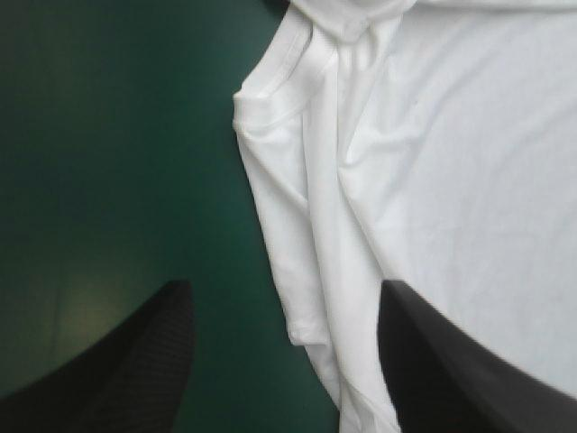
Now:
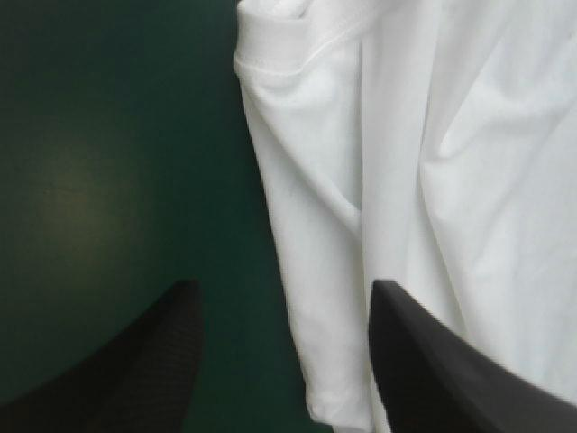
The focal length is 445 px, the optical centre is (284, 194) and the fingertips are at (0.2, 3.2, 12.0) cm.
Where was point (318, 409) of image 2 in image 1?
[294, 333]
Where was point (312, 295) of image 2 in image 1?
[285, 255]
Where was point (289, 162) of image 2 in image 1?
[266, 175]
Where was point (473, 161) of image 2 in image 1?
[367, 167]
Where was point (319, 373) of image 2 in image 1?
[293, 307]
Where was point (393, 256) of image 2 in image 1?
[330, 224]
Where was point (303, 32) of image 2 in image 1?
[267, 105]
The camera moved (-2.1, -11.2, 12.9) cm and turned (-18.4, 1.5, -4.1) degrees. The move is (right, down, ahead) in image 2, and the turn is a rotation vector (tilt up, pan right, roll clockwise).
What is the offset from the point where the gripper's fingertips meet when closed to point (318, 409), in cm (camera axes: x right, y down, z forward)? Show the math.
Same point in image 1: (294, 333)
Lens distortion: small
Without the rotation = (294, 333) rotated by (18.4, -1.5, 4.1) degrees = (278, 186)
Disparity in y = 186 − 409 = -223 px
Pixels from centre = 186 − 194 = -8 px
Depth = (focal length × move down − pixels from centre × move ahead) / disparity = (445 × (-11.2) − (-8) × 12.9) / (-223) = (-4984 − (-103.2)) / (-223) = -4880.8 / (-223) = 21.9 cm
Right of the camera = (x − centre x) × depth / focal length = (318 − 284) × 21.9 / 445 = 1.7 cm
Down from the camera = (y − centre y) × depth / focal length = (409 − 194) × 21.9 / 445 = 10.6 cm
From the fingertips = (right, down, depth) − fingertips = (1.7, 10.6, 21.9) − (0.2, 3.2, 12.0) = (1.5, 7.4, 9.9) cm
Between the fingers? no
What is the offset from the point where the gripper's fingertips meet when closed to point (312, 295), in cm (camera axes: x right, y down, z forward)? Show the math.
Same point in image 1: (285, 255)
Lens distortion: small
Without the rotation = (285, 255) rotated by (18.4, -1.5, 4.1) degrees = (274, 110)
Disparity in y = 110 − 295 = -185 px
Pixels from centre = 110 − 194 = -84 px
Depth = (focal length × move down − pixels from centre × move ahead) / disparity = (445 × (-11.2) − (-84) × 12.9) / (-185) = (-4984 − (-1083.6)) / (-185) = -3900.4 / (-185) = 21.1 cm
Right of the camera = (x − centre x) × depth / focal length = (312 − 284) × 21.1 / 445 = 1.3 cm
Down from the camera = (y − centre y) × depth / focal length = (295 − 194) × 21.1 / 445 = 4.8 cm
From the fingertips = (right, down, depth) − fingertips = (1.3, 4.8, 21.1) − (0.2, 3.2, 12.0) = (1.1, 1.6, 9.1) cm
Between the fingers? no
